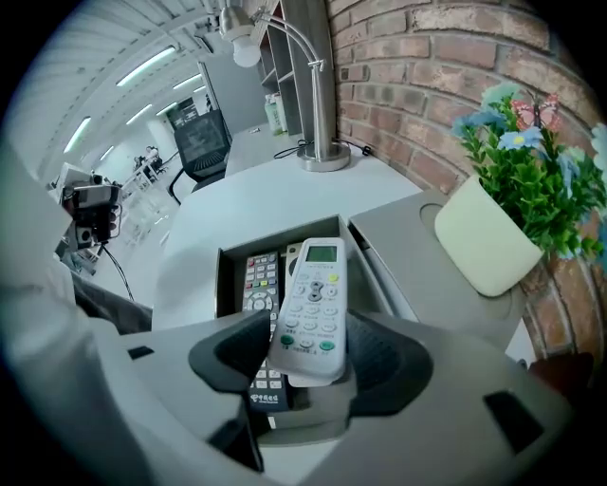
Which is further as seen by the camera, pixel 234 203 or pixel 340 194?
pixel 234 203

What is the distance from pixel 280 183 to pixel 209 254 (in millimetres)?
222

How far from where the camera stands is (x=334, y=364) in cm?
6.7

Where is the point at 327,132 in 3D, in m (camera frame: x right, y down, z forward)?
(0.052, -0.273, 0.310)

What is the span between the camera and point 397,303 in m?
0.129

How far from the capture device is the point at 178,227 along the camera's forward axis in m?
0.298

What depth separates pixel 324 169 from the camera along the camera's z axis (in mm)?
334

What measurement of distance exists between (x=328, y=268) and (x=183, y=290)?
25.1cm

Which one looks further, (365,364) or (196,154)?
(196,154)

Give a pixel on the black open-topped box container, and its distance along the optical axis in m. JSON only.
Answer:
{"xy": [225, 278], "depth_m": 0.174}

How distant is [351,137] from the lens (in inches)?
16.77

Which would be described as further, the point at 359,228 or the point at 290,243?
the point at 290,243

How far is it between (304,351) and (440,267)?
0.514ft

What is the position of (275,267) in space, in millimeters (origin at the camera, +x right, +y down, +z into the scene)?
(-40, 33, 179)

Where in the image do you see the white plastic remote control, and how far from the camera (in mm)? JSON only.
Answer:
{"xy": [310, 307], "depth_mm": 96}

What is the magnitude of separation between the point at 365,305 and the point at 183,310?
26.7 cm

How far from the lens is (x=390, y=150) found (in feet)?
1.002

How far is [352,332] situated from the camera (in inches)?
3.10

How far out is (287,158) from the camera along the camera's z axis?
41.6 centimetres
